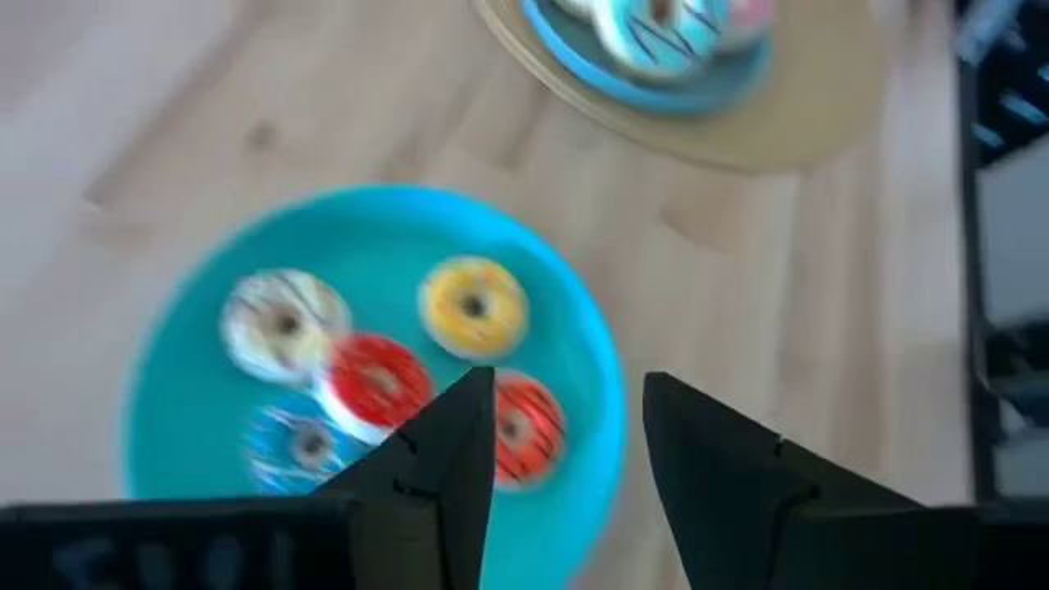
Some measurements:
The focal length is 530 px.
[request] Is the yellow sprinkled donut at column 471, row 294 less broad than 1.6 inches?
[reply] No
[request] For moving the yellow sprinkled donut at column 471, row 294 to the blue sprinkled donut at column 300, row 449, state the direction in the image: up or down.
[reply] Down
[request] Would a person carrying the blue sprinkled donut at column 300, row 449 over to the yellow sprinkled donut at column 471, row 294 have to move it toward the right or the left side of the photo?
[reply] Right
